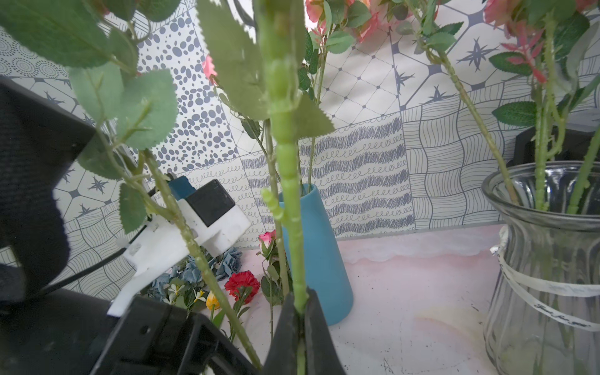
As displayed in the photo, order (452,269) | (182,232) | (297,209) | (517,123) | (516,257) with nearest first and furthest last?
(297,209) < (182,232) < (516,257) < (517,123) < (452,269)

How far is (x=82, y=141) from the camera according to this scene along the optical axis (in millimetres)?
102

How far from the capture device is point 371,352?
0.300m

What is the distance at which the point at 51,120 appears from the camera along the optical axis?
0.084 meters

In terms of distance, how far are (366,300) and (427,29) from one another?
1.251 ft

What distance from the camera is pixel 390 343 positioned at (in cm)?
30.3

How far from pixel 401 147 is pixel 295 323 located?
1.562 ft

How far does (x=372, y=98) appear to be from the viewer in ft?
1.485

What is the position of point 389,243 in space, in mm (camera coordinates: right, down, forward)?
(214, 130, 485)

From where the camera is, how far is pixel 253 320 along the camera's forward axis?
40.7cm

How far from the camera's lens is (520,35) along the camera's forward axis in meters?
0.184

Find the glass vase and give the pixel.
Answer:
[548,259]

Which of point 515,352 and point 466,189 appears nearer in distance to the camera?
point 515,352

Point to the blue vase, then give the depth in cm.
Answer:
[320, 259], 31.9 cm

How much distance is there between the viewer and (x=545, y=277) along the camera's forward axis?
0.171 meters

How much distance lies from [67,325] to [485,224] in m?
0.652

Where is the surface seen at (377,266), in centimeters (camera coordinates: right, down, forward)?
(16.9, 16.2, 43.7)

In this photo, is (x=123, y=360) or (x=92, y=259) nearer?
(x=123, y=360)

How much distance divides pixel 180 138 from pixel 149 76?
1.895ft
